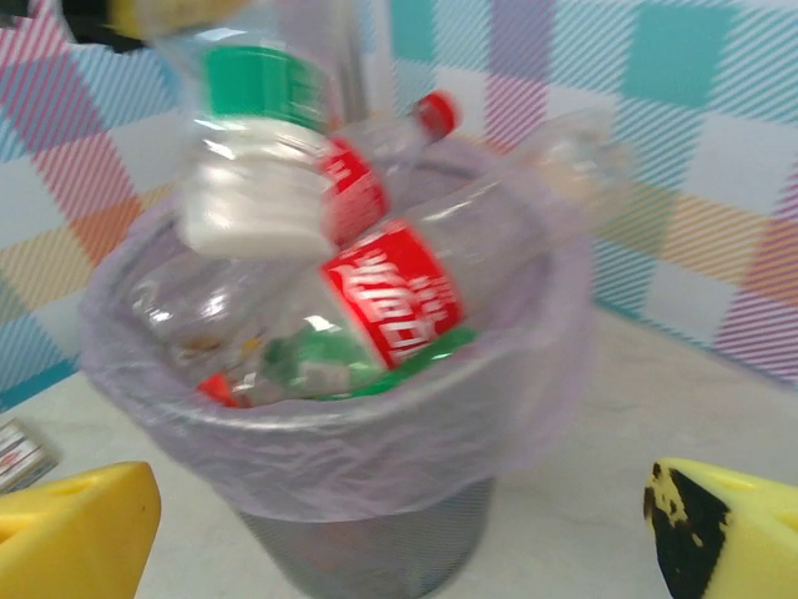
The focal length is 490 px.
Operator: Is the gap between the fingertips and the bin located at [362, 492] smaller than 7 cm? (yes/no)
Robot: no
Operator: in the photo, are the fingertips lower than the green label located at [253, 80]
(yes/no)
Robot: yes
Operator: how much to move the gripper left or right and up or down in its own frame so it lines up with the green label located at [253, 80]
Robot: left by 3.6 cm, then up by 6.8 cm
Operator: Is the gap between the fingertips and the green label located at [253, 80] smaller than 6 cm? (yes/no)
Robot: no
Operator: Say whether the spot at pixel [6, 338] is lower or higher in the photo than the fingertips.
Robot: higher
